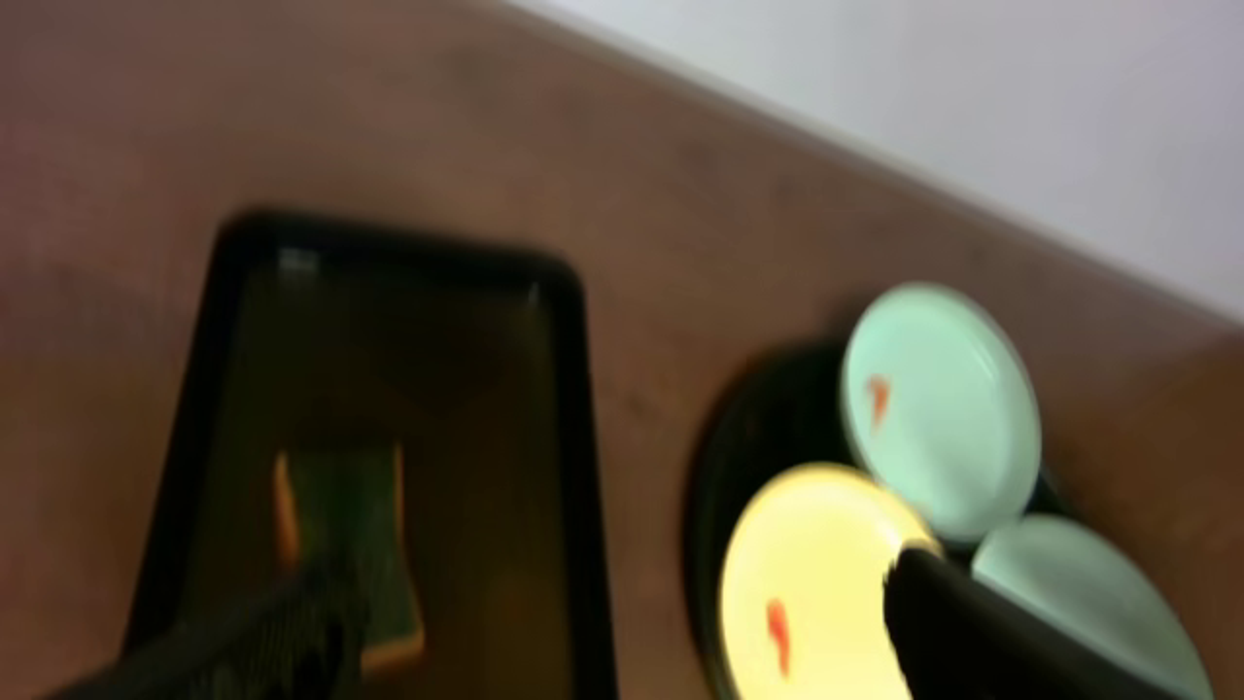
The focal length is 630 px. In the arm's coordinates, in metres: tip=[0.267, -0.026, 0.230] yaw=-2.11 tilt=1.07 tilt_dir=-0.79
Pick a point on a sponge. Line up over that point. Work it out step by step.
Sponge: pixel (335, 485)
Spot straight below the gripper: (398, 681)
Gap right in the image ≈ -0.045 m
Gap up in the image ≈ 0.078 m
Image right, in the arm's axes = (cos(yaw), sin(yaw)) = (cos(-2.11), sin(-2.11)) = (-0.513, -0.858)
Image up, in the arm's axes = (-sin(yaw), cos(yaw)) = (0.858, -0.513)
Move = gap right × image right + gap up × image up = -0.045 × (-0.513, -0.858) + 0.078 × (0.858, -0.513) = (0.090, -0.001) m
New position = tip + move = (0.267, -0.026) + (0.090, -0.001) = (0.357, -0.027) m
Distance to move = √(0.090² + (-0.001)²) = 0.090 m
Lined up before the move (within 0.02 m)? 0.090 ≥ 0.02, so no
